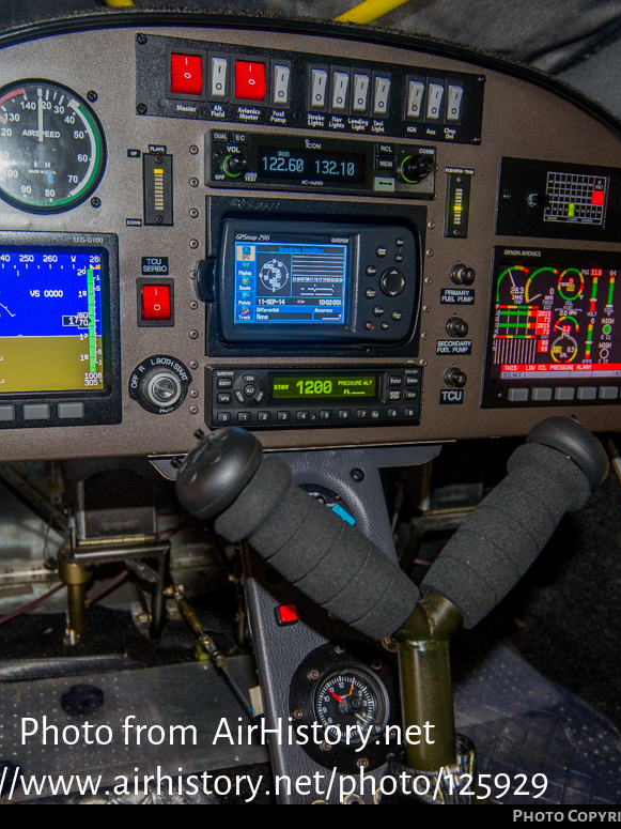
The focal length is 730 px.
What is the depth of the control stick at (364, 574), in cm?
38.0
